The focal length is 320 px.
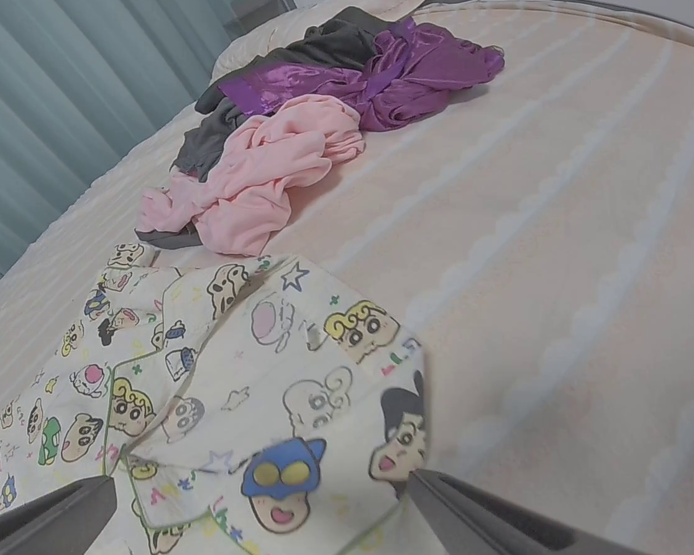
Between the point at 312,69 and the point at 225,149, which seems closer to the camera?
the point at 225,149

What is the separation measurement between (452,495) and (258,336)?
6.77 inches

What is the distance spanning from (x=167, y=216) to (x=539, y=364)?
369mm

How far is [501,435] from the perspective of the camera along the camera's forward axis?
5.58 inches

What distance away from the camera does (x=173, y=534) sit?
13.3 cm

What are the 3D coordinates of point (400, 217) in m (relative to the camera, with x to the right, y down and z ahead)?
(0.043, -0.047, 0.259)

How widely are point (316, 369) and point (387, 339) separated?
48mm

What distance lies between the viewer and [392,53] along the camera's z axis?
368 mm

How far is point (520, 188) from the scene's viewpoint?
0.241 metres

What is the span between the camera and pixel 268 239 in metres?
0.295

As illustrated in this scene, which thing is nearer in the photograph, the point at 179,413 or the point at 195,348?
the point at 179,413

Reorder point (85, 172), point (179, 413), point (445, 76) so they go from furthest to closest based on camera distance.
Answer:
point (85, 172), point (445, 76), point (179, 413)

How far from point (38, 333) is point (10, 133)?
1.127m

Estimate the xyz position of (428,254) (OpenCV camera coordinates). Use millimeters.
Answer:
(56, -16, 227)

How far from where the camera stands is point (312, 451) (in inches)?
5.14

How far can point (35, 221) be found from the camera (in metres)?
0.954

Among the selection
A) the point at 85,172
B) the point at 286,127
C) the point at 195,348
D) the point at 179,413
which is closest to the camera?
the point at 179,413

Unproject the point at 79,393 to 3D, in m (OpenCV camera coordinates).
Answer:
(-0.254, 0.110, 0.224)

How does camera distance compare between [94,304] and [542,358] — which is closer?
[542,358]

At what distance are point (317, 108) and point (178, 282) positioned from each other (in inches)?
8.54

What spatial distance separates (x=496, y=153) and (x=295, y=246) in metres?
0.196

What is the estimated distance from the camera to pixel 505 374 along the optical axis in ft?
0.528

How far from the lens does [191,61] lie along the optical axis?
1.202m
